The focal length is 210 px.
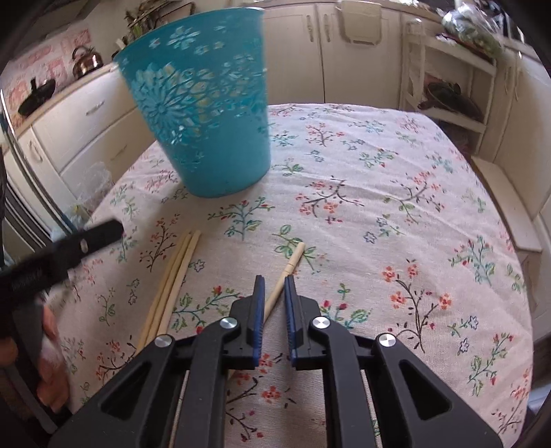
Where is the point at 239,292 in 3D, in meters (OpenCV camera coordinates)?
(-0.023, 0.040, 0.133)

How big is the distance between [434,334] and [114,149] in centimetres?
142.8

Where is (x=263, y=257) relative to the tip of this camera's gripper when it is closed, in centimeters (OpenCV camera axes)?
(-0.9, -1.8, 1.8)

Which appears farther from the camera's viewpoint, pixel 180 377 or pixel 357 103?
pixel 357 103

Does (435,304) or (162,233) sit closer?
(435,304)

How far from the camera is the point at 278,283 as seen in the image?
0.434 ft

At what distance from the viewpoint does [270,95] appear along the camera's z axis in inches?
36.53

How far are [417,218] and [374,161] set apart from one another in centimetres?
8.3

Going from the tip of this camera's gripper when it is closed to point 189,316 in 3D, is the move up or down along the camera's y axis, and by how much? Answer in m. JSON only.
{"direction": "down", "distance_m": 0.020}

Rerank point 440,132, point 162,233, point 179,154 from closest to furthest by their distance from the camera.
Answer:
1. point 179,154
2. point 162,233
3. point 440,132

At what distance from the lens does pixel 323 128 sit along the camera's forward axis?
25.6 cm

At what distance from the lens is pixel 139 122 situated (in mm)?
1033

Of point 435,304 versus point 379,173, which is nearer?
point 435,304

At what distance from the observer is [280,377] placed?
0.10m

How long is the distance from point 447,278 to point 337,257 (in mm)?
85

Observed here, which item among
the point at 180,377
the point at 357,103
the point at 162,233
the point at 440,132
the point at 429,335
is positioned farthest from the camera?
the point at 357,103

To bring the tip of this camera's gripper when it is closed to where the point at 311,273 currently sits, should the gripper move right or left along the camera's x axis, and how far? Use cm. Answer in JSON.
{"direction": "right", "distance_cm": 2.2}

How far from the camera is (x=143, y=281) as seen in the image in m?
0.15

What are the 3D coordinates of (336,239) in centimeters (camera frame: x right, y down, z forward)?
(4.4, 0.6, 14.8)

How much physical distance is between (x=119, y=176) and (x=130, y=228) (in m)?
1.17

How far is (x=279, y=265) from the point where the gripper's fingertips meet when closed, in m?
0.02

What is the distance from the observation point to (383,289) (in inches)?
4.62

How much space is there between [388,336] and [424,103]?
31.42 inches

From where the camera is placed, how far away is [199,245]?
6.41 inches

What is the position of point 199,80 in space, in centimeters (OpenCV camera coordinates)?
(-5.0, -9.8, 10.6)

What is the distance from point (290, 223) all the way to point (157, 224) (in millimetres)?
130

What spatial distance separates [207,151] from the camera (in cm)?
15.4
